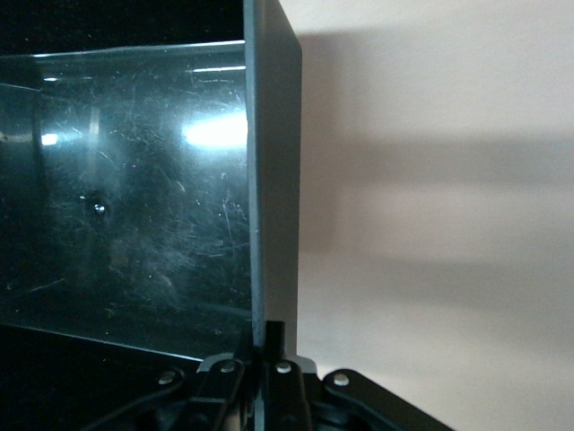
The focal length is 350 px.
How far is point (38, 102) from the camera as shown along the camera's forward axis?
257 millimetres

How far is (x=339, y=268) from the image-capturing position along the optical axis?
26.4 centimetres

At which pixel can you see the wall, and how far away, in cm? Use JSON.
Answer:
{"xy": [272, 180], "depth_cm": 13.0}

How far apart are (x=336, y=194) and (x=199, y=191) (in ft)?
0.309

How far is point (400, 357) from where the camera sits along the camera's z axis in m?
0.277

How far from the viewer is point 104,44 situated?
8.61 inches

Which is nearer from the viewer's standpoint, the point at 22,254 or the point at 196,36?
the point at 196,36

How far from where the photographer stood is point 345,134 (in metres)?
0.230

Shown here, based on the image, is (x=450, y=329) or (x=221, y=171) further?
(x=450, y=329)

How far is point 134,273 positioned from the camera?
264mm

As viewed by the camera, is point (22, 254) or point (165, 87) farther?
point (22, 254)

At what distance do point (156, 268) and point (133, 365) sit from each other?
0.067 meters

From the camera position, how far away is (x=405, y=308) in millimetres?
261

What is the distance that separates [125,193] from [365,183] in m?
0.172

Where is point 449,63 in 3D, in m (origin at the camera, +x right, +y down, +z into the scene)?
(0.094, -0.090, 0.201)

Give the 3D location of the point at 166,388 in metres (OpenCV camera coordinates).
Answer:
(-0.038, 0.052, 0.105)

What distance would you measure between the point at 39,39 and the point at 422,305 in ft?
1.022

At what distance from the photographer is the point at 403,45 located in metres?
0.204
